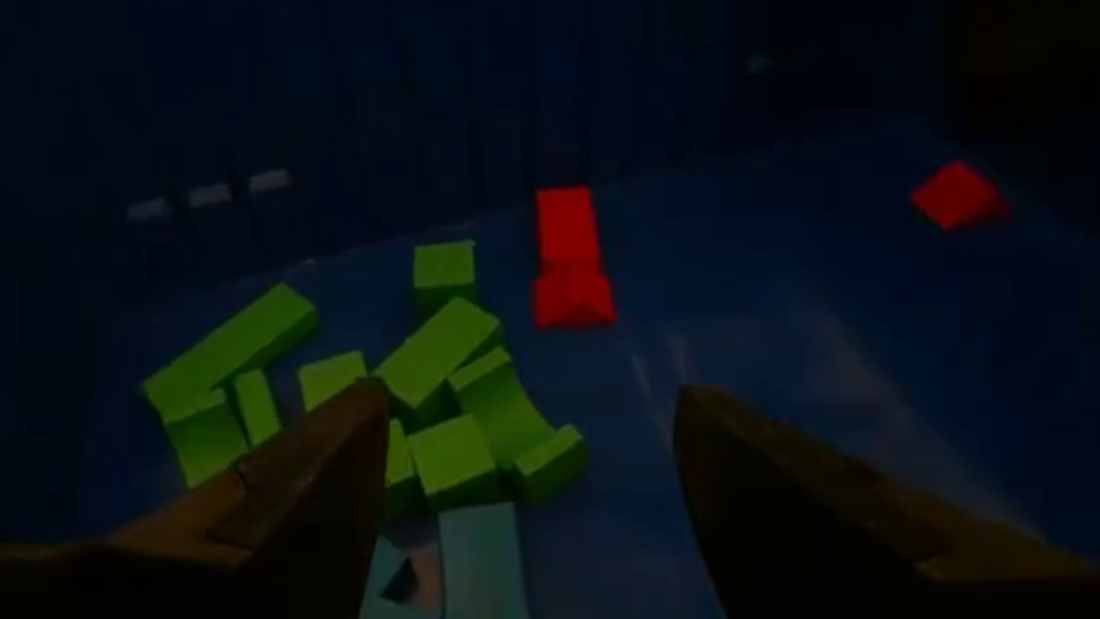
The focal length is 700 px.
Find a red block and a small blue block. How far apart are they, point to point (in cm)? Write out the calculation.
Red block: pixel (960, 201), depth: about 37.1 cm
Small blue block: pixel (389, 570), depth: about 25.9 cm
Gap in the image plane: about 33.3 cm
Depth gap = 37.1 - 25.9 = 11.2 cm
Total distance = sqrt(gap in the image plane^2 + depth gap^2) = sqrt(33.3^2 + 11.2^2) = 35.1 cm
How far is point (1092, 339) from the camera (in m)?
0.31
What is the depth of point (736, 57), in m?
0.39
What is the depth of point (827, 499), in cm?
6.8
